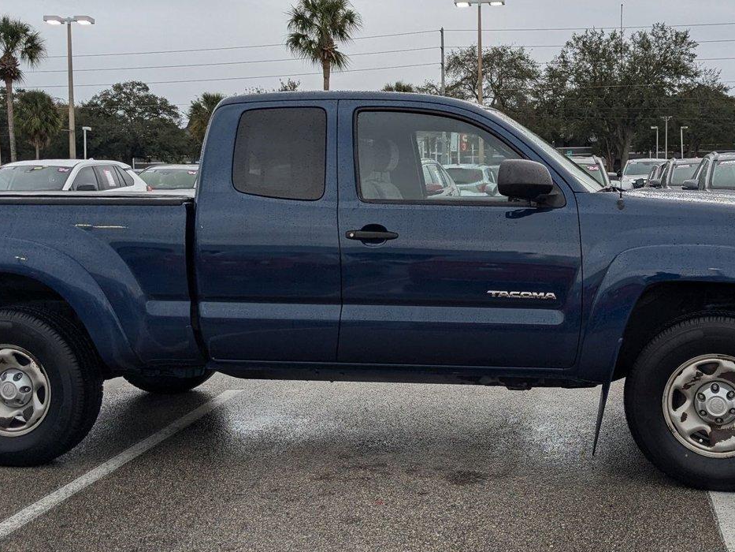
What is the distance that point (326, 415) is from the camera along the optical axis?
648 centimetres

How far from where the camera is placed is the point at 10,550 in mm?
4255

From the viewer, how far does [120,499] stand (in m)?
4.87

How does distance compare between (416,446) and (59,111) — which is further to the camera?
(59,111)

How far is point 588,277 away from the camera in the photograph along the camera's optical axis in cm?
465

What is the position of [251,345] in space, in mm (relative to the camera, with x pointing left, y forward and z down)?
(584, 5095, 353)

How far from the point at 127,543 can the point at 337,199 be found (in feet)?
6.13

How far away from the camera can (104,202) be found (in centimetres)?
514

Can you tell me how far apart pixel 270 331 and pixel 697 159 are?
15.0 m

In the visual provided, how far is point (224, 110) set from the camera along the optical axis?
5285 millimetres

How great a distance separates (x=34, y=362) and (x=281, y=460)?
139 cm

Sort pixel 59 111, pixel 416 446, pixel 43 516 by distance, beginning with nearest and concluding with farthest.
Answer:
1. pixel 43 516
2. pixel 416 446
3. pixel 59 111

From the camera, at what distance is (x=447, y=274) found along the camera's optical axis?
4777mm

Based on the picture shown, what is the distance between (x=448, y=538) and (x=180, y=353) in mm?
1772

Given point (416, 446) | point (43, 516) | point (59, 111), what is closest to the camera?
point (43, 516)

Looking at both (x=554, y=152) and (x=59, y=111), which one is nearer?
(x=554, y=152)

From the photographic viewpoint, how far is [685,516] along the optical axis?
439cm

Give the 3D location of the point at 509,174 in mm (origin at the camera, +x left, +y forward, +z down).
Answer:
(-660, 4584, -471)

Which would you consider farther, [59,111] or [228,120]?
[59,111]

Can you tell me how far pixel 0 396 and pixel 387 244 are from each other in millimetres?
2224

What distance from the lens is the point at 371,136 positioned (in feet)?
16.6

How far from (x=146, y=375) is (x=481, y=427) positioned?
203 cm

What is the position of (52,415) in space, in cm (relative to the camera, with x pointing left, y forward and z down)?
(163, 528, 72)
